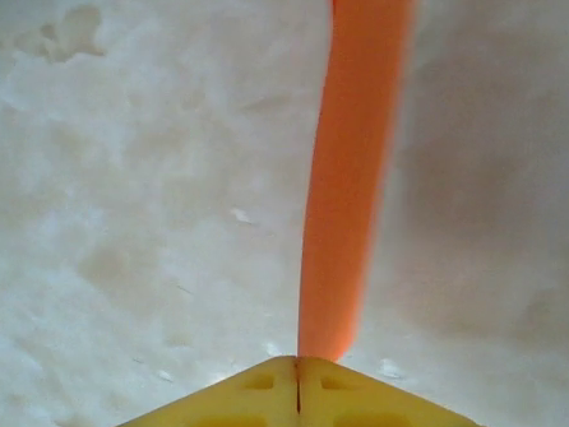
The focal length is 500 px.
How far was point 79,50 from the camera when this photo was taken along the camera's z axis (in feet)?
0.79

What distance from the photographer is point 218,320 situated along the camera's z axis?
0.21m

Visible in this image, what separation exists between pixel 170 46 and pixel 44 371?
17.3cm

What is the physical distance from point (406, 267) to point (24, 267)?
0.19 m

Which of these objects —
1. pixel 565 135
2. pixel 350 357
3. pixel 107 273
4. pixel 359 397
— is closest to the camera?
pixel 359 397

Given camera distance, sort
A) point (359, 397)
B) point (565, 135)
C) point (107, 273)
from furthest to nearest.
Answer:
point (107, 273) > point (565, 135) > point (359, 397)

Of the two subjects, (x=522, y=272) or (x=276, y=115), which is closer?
(x=522, y=272)

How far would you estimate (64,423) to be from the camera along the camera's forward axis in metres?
0.25

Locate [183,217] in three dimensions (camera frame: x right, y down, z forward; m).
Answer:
(-0.044, 0.001, 0.219)

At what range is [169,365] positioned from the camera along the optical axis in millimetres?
225

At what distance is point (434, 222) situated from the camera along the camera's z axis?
0.18 metres

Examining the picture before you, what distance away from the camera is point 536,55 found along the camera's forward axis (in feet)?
0.53

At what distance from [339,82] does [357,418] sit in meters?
0.14

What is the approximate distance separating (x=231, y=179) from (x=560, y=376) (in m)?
0.14

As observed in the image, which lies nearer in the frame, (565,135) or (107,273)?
(565,135)

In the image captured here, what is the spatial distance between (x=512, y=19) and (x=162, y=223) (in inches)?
6.26

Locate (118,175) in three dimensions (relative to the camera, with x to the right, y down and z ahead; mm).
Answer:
(-77, -18, 232)

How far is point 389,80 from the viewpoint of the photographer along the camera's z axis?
180 mm

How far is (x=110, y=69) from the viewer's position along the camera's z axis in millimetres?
232

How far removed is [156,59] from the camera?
221 millimetres

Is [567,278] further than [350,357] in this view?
No

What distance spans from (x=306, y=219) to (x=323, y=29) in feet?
0.24

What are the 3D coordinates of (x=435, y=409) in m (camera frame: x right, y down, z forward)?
(0.021, 0.028, 0.071)
